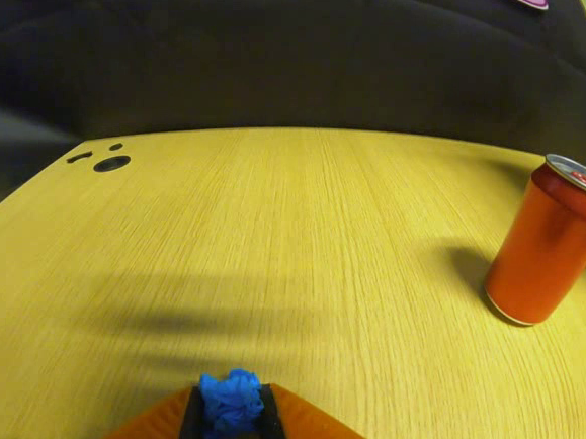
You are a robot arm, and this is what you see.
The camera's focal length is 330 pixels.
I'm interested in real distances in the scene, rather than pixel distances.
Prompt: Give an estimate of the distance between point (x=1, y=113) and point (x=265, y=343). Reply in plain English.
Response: The vector from point (x=1, y=113) to point (x=265, y=343) has a length of 63.5 cm.

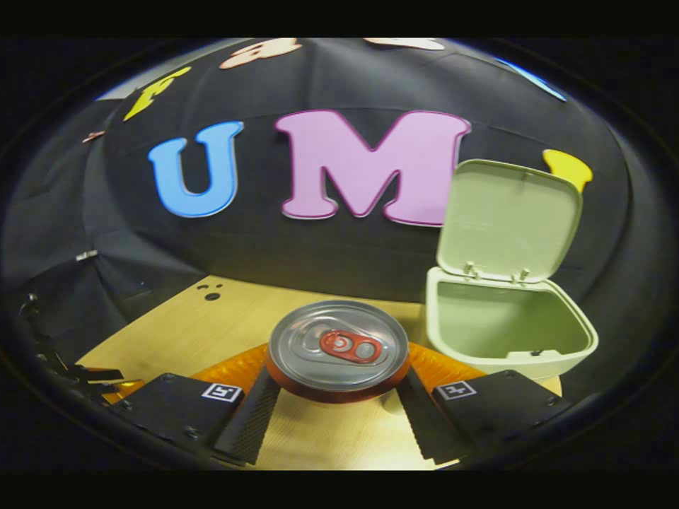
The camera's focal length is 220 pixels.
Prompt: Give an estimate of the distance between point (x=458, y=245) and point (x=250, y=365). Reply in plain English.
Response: The vector from point (x=458, y=245) to point (x=250, y=365) has a length of 26.0 cm.

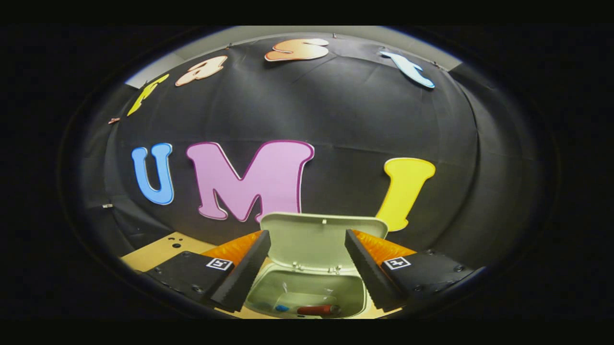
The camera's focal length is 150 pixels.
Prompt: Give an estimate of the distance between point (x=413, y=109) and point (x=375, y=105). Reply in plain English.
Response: The vector from point (x=413, y=109) to point (x=375, y=105) has a length of 12.8 cm.

